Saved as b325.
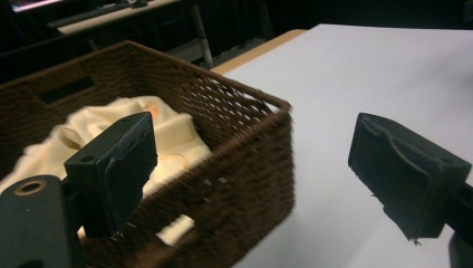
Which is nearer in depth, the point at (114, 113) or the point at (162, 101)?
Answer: the point at (114, 113)
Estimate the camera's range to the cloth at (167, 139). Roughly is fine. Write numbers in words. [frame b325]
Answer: thirty-one centimetres
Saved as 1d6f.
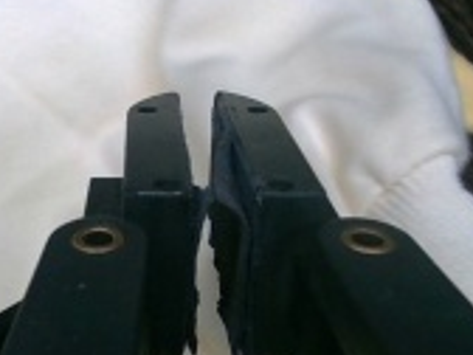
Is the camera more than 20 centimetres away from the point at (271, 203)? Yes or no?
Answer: no
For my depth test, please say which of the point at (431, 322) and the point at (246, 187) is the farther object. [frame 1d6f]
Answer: the point at (246, 187)
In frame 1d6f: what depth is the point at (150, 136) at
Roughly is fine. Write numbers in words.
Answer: ten centimetres
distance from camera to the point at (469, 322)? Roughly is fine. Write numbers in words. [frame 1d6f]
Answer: seven centimetres
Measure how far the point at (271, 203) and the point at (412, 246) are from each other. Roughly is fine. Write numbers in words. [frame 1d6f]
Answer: two centimetres
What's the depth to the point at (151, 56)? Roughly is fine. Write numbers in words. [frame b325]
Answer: thirty-six centimetres
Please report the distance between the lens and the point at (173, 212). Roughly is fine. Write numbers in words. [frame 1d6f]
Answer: eight centimetres
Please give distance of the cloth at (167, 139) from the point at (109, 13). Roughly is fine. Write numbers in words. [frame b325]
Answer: one hundred twenty-five centimetres
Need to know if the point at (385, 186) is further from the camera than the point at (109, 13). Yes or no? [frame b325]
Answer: no
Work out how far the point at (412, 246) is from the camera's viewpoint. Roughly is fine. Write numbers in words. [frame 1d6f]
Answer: eight centimetres
